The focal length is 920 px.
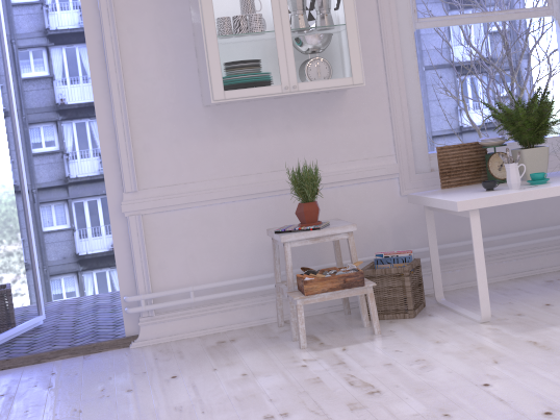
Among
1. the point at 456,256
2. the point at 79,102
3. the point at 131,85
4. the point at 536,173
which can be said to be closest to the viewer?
the point at 536,173

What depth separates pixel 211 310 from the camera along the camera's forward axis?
5181 mm

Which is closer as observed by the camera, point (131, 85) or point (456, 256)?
point (131, 85)

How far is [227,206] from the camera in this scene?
5.17 m

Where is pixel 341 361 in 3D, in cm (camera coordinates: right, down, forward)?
(28, 68, 418)

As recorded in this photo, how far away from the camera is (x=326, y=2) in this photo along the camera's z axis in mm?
4794

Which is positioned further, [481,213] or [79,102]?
[79,102]

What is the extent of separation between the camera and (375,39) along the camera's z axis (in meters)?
5.27

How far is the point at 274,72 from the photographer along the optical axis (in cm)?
477

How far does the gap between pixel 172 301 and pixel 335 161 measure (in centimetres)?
119

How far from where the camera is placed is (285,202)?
523 cm

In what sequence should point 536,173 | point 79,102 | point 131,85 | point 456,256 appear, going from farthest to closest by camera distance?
point 79,102 → point 456,256 → point 131,85 → point 536,173

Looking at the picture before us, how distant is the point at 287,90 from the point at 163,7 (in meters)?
0.86

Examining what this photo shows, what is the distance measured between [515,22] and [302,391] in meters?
6.20

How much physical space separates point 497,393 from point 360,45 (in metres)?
2.16

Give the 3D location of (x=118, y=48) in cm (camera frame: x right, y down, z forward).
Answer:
(-85, -86, 495)

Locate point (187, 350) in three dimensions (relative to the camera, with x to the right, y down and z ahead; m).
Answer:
(-0.46, 0.71, 4.82)

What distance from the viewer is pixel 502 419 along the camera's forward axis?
123 inches

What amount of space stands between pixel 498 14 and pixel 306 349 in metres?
2.47

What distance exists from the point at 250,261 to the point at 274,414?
1724 millimetres

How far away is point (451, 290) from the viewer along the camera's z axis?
537 centimetres

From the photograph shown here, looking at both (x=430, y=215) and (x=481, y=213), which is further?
(x=481, y=213)

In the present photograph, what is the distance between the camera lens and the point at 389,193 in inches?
210
